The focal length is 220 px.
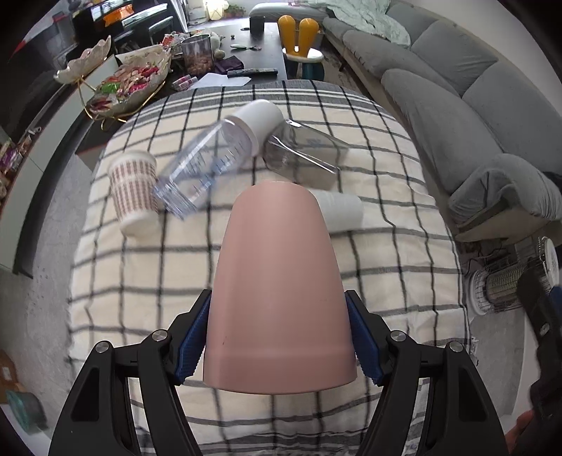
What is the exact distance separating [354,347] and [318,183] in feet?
0.740

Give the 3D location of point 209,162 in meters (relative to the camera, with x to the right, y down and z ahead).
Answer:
(-0.078, -0.086, 0.224)

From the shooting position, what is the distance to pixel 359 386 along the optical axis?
7.31 inches

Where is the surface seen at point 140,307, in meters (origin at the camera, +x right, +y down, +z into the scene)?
(-0.163, 0.082, 0.208)

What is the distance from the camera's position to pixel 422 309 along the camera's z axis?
0.712 feet

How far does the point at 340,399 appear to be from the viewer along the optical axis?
0.180m

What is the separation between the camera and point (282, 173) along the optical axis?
0.277m

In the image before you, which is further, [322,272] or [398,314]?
[398,314]

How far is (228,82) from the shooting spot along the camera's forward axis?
1.650 ft

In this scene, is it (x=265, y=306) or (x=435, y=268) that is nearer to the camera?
(x=265, y=306)

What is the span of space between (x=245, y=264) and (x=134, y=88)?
2.124ft

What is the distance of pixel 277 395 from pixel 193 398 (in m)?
0.093

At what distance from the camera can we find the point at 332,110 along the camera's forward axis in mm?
335

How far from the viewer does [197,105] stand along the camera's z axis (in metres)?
0.332

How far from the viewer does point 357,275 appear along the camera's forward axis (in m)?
0.234

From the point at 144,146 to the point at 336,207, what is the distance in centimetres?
32.7

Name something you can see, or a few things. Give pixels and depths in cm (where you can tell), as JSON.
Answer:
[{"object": "red-patterned paper cup", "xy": [134, 189], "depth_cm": 20.1}, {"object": "dark coffee table", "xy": [266, 52]}, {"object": "pink cup", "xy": [277, 280], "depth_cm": 8.5}, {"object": "white cap", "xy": [261, 121], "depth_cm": 23.9}, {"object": "checked tablecloth", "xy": [386, 245], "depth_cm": 24.6}, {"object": "white cup", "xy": [340, 210], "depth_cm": 21.8}]

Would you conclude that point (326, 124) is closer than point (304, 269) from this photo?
No
